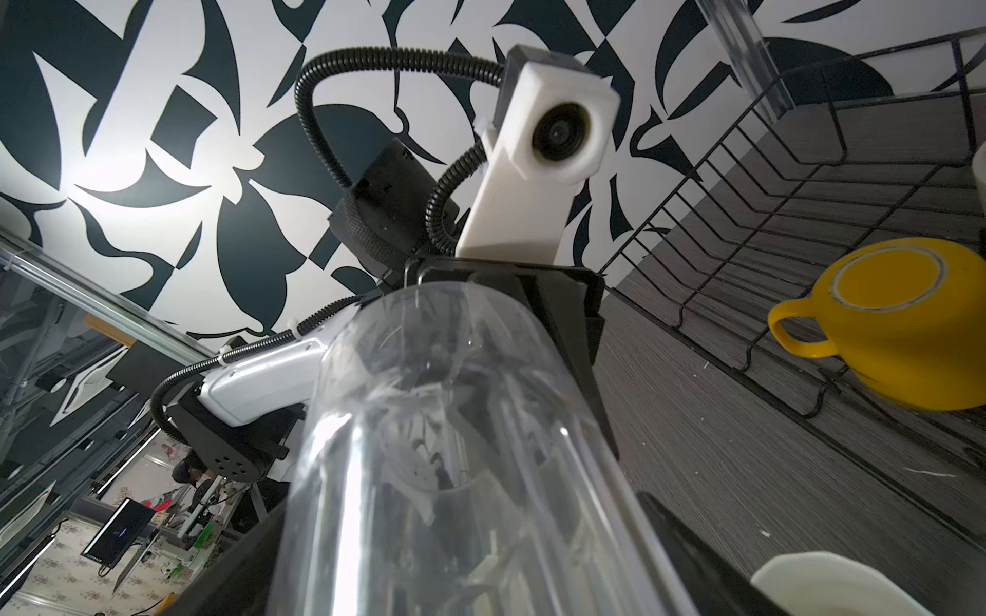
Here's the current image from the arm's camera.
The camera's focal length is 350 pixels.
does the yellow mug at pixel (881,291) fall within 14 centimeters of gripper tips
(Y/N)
N
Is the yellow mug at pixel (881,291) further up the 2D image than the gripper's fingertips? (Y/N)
Y
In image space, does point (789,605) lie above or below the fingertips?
below
